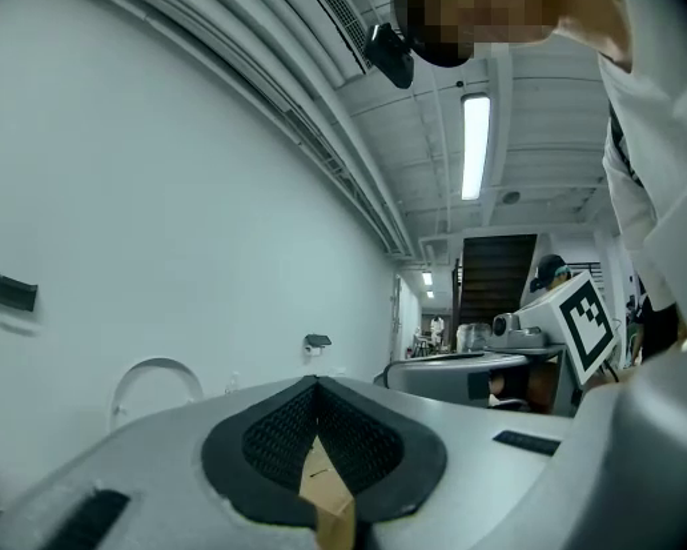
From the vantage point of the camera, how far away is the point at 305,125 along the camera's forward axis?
1.404 metres

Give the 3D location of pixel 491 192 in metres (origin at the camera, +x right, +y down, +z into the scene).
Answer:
(1.828, -0.988, 2.135)

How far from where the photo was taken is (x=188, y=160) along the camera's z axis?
2.452ft

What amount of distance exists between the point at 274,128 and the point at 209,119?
1.939ft

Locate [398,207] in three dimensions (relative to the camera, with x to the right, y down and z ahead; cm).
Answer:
(76.6, -92.3, 268.4)

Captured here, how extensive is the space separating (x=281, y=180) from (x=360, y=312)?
1.786 meters

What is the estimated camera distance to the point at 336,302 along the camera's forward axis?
1.996m

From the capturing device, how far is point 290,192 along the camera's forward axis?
1.457 m

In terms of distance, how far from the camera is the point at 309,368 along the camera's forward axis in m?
1.545

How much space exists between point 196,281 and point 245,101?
1281 millimetres

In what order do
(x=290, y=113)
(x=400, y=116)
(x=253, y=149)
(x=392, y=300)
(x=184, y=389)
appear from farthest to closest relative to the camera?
(x=392, y=300), (x=400, y=116), (x=290, y=113), (x=253, y=149), (x=184, y=389)

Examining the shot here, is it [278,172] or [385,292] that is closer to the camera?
[278,172]

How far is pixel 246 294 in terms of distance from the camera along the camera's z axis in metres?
1.064

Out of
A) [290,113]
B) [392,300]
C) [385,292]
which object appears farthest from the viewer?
[392,300]

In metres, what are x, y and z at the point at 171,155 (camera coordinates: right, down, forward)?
(-0.795, -0.584, 0.664)

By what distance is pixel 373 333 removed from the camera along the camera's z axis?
295.5 cm

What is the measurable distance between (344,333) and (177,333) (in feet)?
5.396

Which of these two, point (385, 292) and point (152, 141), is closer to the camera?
point (152, 141)

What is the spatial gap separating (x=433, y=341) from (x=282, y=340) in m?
4.511

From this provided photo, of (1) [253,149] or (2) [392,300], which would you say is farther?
(2) [392,300]

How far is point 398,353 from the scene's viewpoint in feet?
13.575

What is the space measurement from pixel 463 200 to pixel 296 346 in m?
2.772

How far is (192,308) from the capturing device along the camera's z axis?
773 mm
